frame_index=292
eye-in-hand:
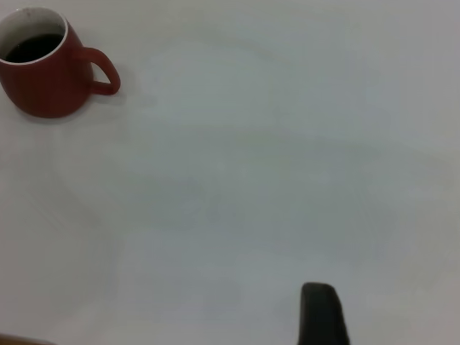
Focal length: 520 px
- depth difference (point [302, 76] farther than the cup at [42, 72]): 9.1 centimetres
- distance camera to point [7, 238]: 51.9 centimetres
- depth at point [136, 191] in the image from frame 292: 54.4 centimetres
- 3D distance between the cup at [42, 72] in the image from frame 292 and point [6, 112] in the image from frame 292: 10.1 centimetres
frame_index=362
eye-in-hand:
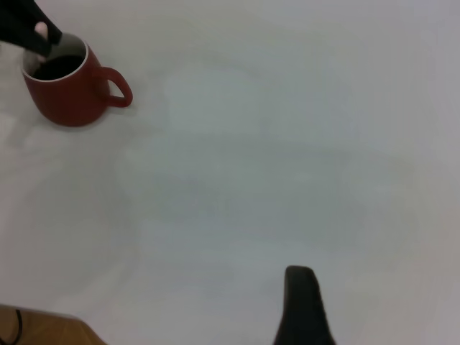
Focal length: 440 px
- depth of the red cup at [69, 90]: 53.0 centimetres
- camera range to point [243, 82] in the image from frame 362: 62.6 centimetres
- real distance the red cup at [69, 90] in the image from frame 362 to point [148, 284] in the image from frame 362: 25.0 centimetres
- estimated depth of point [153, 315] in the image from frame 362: 46.8 centimetres
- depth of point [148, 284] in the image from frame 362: 48.5 centimetres
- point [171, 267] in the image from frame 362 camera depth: 49.3 centimetres
